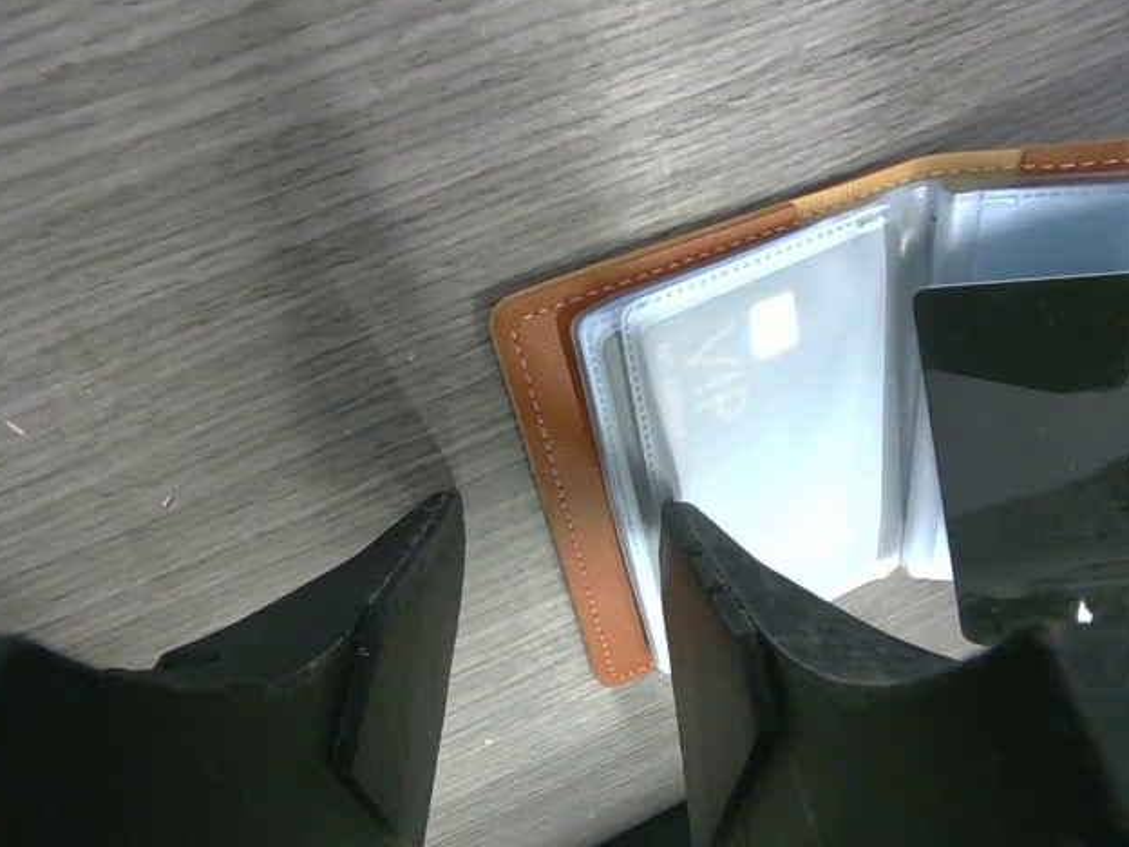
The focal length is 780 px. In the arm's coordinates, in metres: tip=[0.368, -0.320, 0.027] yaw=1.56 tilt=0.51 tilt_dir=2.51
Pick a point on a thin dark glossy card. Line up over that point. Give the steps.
Thin dark glossy card: at (1111, 380)
Where the gripper would land: (550, 503)
Error right in the picture ≈ 0.087 m
Error up in the picture ≈ 0.031 m
Picture right, in the arm's axes = (cos(yaw), sin(yaw)) = (cos(1.56), sin(1.56)) = (0.011, 1.000)
Picture up, in the arm's axes = (-sin(yaw), cos(yaw)) = (-1.000, 0.011)
Move = error right · picture right + error up · picture up = 0.087 · (0.011, 1.000) + 0.031 · (-1.000, 0.011) = (-0.030, 0.087) m
Goal = tip + move = (0.368, -0.320) + (-0.030, 0.087) = (0.338, -0.233) m
Distance to move = √((-0.030)² + 0.087²) = 0.092 m
Lined up before the move (within 0.02 m)? 0.092 ≥ 0.02, so no
